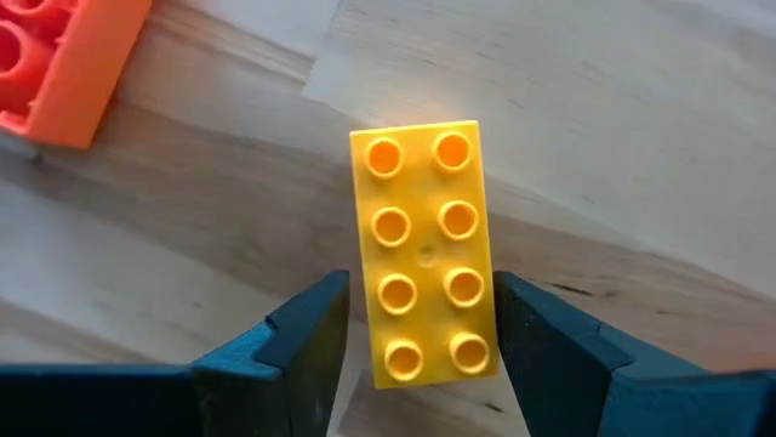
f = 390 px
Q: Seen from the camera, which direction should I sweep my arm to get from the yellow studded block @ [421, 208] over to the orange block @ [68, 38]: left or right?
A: left
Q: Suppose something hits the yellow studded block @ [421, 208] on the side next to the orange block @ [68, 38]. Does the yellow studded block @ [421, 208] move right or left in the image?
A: right
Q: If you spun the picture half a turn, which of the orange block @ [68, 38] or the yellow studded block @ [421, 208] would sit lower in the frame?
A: the orange block
